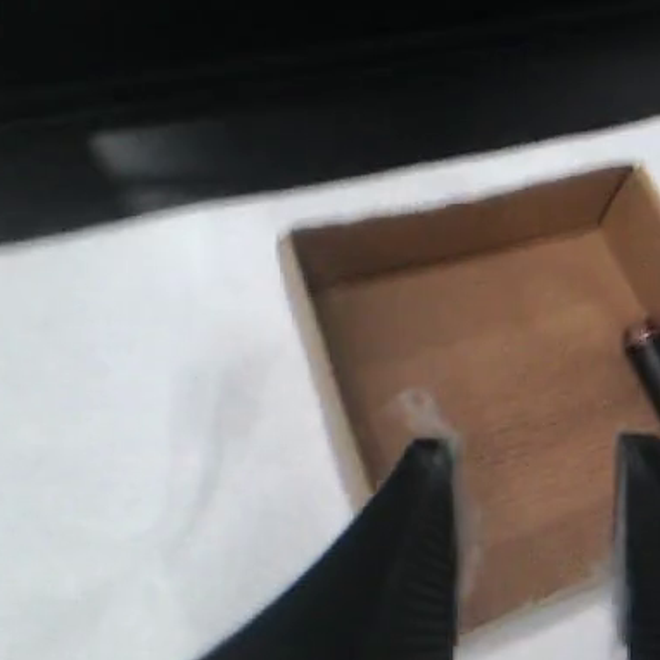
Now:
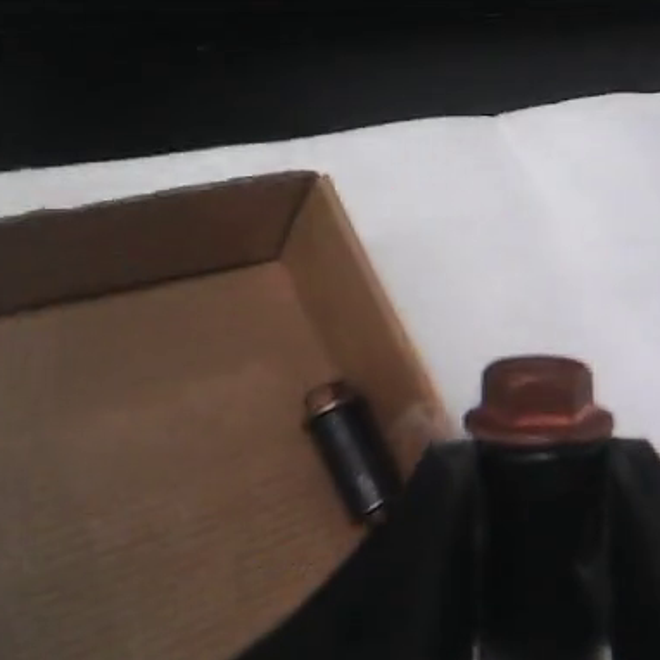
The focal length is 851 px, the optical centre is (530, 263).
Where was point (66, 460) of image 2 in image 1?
[469, 366]
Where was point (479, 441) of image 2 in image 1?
moved
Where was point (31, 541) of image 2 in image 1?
[453, 418]
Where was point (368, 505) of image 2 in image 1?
out of view
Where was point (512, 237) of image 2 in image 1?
out of view
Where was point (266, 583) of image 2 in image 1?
[605, 461]
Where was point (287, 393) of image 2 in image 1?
[611, 326]
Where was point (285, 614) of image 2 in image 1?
[619, 484]
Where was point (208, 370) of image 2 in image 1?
[555, 308]
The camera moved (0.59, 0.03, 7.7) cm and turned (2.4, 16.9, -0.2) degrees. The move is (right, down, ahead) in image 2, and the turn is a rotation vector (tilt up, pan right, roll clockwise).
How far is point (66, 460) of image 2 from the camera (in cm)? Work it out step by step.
Same point in image 1: (469, 366)
Lens distortion: small
With the camera's turn undone = (469, 366) rotated by (-2.4, -16.9, 0.2) degrees = (202, 410)
Shift in x = 202 - 66 = 136 px
Pixels from centre = 202 - 530 = -328 px
Depth = (focal length * move right - pixels from centre * move ahead) / shift = (851 * 0.59 - (-328) * 7.7) / 136 = (502.09 - (-2525.6)) / 136 = 3027.69 / 136 = 22.3 cm
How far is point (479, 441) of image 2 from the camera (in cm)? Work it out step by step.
Same point in image 1: it moved, so can't triangulate
Estimated depth ~ 10.8 cm
